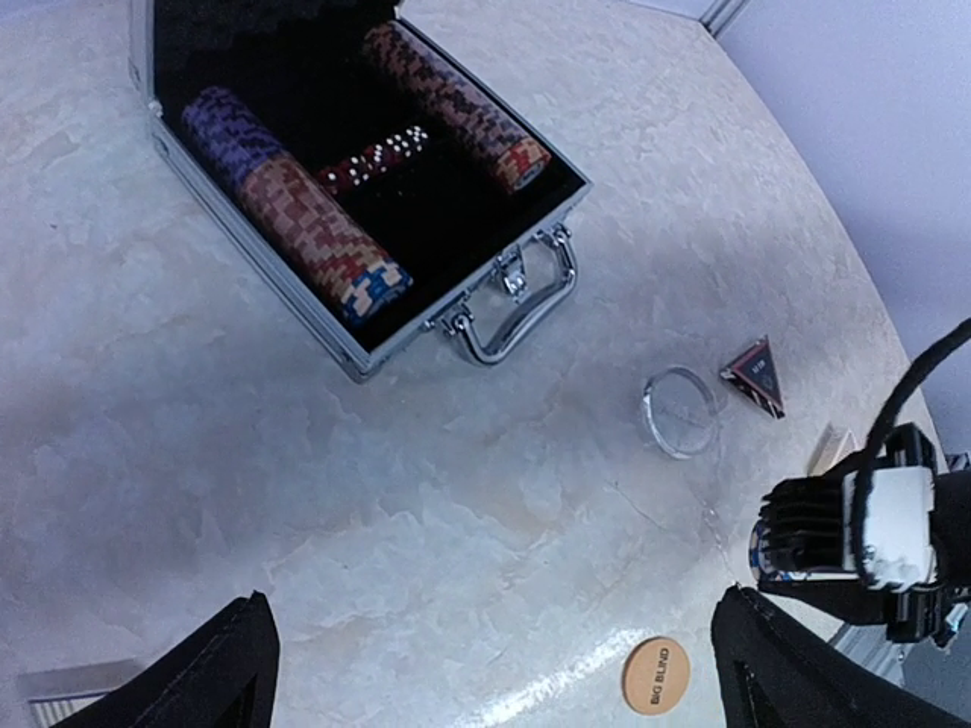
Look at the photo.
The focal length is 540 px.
With respect to the gripper tips, the lateral displacement of the handle is 0.030 meters to the right.
Measured along the approach axis, the fingertips are short of the handle by 0.239 meters.
